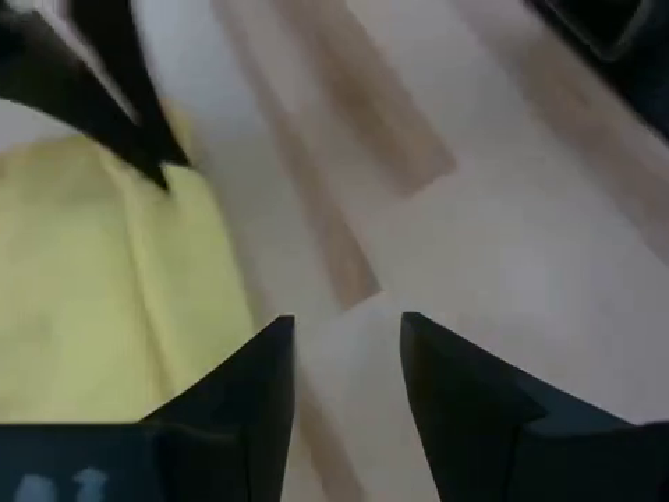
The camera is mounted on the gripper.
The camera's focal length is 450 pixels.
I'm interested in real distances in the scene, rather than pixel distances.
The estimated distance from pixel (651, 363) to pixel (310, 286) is ten centimetres.
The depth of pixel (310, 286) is fifteen centimetres.
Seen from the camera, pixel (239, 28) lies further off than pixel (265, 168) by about three centimetres.
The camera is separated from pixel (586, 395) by thirteen centimetres.
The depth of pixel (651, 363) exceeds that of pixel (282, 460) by five centimetres.
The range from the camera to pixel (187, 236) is seventeen centimetres.
